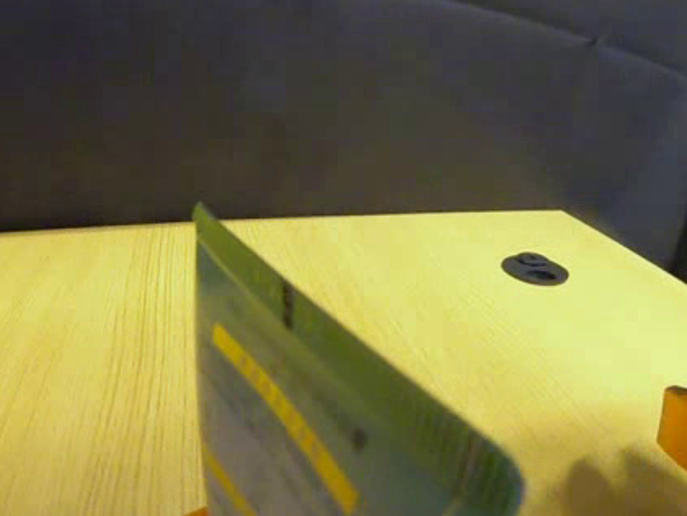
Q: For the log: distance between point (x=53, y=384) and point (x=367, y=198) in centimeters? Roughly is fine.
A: approximately 32 cm
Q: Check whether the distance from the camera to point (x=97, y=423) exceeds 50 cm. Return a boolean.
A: false
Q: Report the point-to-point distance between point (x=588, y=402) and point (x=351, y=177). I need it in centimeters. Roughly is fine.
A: approximately 28 cm
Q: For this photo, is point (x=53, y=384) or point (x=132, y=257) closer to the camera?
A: point (x=53, y=384)
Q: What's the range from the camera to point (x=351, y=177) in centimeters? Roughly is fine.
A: approximately 44 cm
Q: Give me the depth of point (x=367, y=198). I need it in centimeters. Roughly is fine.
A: approximately 46 cm
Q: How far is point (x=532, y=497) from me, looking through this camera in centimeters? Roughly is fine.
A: approximately 19 cm
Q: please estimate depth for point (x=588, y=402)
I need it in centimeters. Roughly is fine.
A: approximately 25 cm
